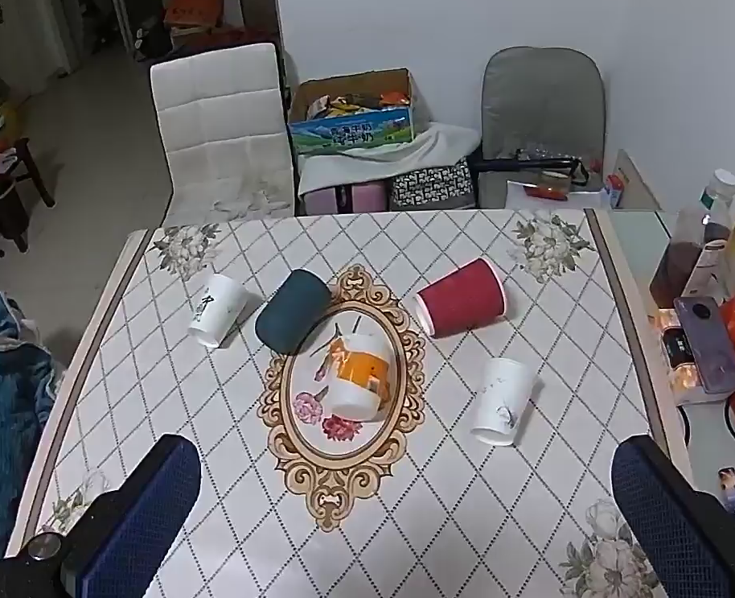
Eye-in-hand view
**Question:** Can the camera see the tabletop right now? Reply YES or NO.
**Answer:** YES

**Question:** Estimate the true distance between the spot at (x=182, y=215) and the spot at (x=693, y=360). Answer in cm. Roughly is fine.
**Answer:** ~139 cm

